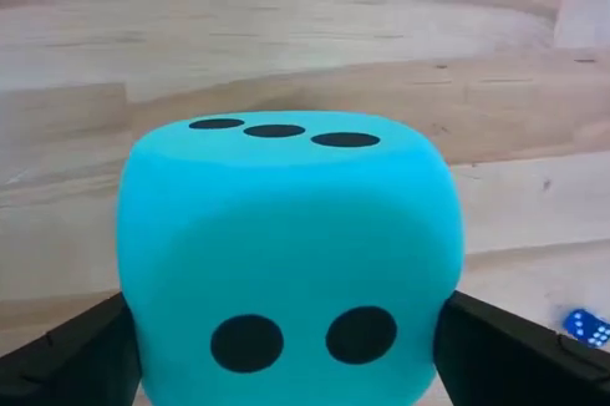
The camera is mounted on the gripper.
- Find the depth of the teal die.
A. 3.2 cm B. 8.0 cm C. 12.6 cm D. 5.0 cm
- B. 8.0 cm
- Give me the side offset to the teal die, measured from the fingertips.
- 0.3 cm to the left
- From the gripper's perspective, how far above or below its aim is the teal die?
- 1.9 cm up
